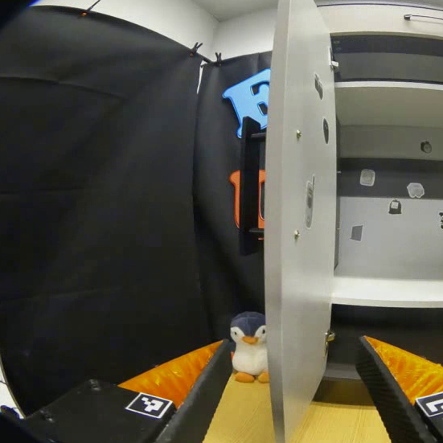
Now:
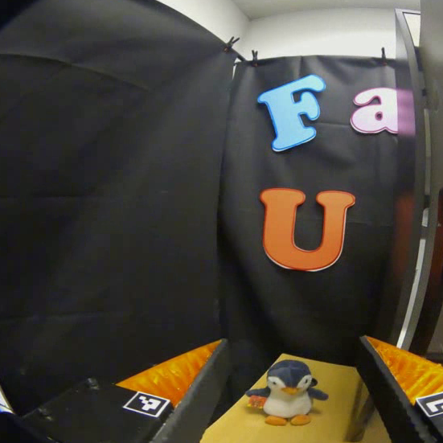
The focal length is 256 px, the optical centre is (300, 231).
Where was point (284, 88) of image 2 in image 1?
[244, 83]
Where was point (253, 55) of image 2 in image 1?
[217, 57]
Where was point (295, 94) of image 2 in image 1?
[254, 87]
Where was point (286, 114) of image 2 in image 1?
[247, 105]
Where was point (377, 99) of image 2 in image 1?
hidden
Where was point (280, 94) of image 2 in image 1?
[241, 88]
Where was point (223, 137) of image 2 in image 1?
[194, 130]
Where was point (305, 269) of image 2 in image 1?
hidden
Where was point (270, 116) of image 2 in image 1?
[234, 109]
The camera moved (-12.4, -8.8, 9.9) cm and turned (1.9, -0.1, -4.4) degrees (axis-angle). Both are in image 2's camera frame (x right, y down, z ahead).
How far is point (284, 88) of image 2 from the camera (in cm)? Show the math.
Same point in image 1: (244, 83)
Lens distortion: too large to triangulate
Depth by eye ≈ 86.5 cm
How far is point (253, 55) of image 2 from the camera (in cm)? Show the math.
Same point in image 1: (217, 57)
Lens distortion: too large to triangulate
Depth by eye ≈ 87.0 cm
